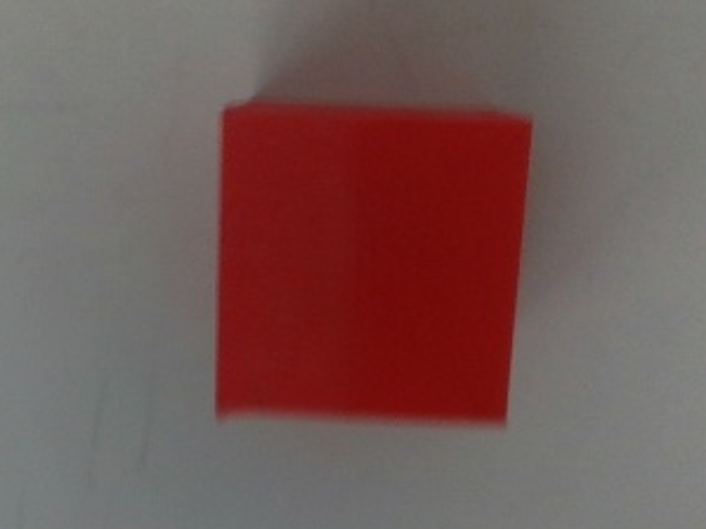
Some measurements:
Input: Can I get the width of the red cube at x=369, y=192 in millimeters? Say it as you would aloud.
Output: Forty-six millimetres.
